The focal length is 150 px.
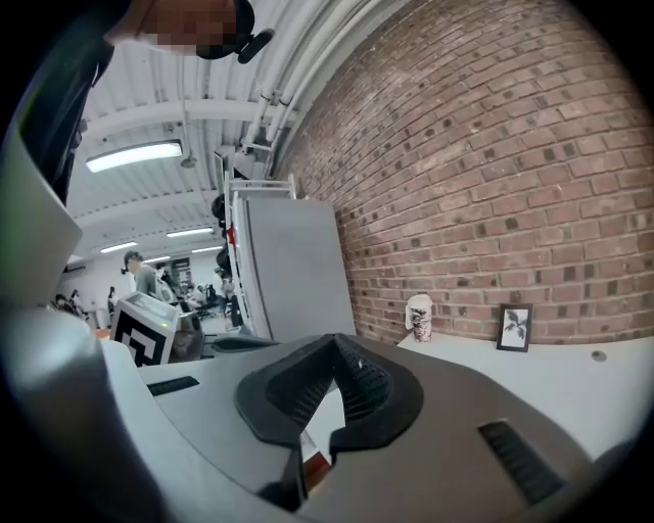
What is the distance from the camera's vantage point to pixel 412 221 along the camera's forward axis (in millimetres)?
589

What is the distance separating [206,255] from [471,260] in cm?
522.8

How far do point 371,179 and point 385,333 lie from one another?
833 mm

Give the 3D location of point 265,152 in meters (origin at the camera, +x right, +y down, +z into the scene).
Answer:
(-0.811, -1.289, 1.531)

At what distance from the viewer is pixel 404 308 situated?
68.4 cm

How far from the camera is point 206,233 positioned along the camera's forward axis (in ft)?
10.718

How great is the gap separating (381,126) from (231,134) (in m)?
1.917

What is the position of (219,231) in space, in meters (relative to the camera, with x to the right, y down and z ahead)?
(-2.861, -0.734, 3.321)

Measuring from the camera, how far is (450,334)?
50.3cm

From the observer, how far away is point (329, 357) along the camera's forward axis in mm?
96

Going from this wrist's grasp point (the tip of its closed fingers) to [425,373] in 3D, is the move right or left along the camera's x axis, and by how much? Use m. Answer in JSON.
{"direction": "right", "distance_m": 0.051}

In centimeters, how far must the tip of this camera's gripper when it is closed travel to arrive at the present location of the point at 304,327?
68.7

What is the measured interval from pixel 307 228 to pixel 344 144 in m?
0.578

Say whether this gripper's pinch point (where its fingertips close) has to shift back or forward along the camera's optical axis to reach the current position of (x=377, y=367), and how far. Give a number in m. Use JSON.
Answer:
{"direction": "back", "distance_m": 0.040}

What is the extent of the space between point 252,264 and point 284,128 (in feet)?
5.469

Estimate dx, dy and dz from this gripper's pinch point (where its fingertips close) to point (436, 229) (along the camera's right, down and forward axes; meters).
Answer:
(0.397, -0.171, 0.405)

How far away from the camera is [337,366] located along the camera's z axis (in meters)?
0.096

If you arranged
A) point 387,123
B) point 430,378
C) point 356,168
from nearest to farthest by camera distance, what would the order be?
point 430,378
point 387,123
point 356,168

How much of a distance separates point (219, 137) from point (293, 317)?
7.379 ft

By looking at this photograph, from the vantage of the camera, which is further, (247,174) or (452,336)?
(247,174)

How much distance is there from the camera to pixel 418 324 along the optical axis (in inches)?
20.08

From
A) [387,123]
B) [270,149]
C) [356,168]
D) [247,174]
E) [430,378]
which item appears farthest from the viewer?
[247,174]

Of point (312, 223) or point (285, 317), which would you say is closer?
point (285, 317)

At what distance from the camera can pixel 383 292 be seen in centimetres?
77.6

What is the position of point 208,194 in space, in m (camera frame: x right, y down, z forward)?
(-2.402, -1.278, 2.372)

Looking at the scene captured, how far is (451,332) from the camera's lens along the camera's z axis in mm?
501

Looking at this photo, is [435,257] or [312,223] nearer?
[435,257]
